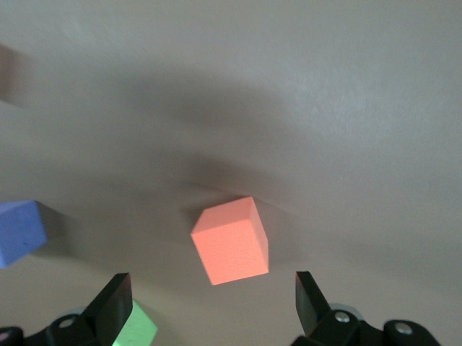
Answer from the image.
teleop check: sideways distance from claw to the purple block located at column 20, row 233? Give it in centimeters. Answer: 24.1 centimeters to the left
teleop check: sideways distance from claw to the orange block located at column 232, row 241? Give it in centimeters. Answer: 1.1 centimeters to the right
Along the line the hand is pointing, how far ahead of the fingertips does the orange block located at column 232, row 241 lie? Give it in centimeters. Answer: 10.1 centimeters
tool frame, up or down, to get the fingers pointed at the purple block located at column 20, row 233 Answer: down
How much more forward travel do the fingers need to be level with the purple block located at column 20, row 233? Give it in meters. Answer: 0.166 meters
